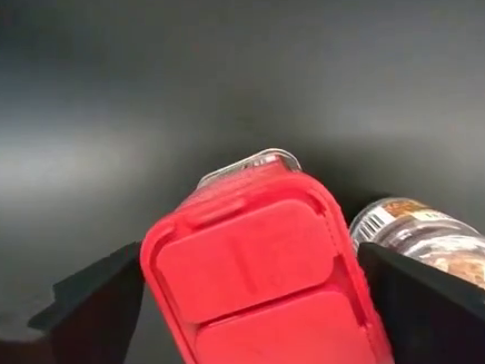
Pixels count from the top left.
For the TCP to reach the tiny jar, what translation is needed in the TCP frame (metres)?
right 0.055 / up 0.006 / back 0.002
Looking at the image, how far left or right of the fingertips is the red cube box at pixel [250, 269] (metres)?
left 0.003
